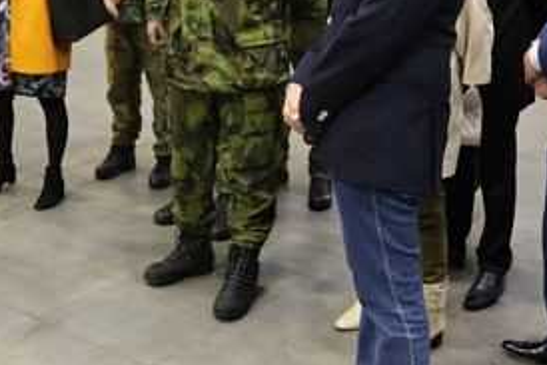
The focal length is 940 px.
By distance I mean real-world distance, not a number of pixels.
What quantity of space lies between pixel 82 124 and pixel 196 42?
2577 mm

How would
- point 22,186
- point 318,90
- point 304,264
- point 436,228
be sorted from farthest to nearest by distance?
point 22,186 > point 304,264 > point 436,228 > point 318,90

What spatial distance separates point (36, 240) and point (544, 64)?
2.16m

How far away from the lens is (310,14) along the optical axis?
3637 mm

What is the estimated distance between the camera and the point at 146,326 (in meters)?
3.12

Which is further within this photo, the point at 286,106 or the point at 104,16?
the point at 104,16

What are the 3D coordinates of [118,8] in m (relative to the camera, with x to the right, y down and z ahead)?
(-0.67, -0.75, 4.01)

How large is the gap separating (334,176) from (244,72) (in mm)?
968

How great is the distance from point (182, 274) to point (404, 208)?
1.49m

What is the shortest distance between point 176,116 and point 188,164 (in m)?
0.17

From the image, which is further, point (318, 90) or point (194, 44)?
point (194, 44)

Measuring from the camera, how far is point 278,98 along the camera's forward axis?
10.4 feet

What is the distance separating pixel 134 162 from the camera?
4.70m

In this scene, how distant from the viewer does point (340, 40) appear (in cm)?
202

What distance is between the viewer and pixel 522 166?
5101mm

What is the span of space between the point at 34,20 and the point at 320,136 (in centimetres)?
207

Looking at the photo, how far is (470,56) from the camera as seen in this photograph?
2879 millimetres

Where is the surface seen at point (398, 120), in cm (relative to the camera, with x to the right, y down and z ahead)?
(27, -14, 205)

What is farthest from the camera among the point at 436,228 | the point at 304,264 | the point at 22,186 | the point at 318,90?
the point at 22,186

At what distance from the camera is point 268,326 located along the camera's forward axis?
317 centimetres

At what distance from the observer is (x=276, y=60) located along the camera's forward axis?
10.0ft

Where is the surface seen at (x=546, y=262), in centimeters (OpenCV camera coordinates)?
(78, 22, 280)

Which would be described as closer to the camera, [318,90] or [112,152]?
[318,90]
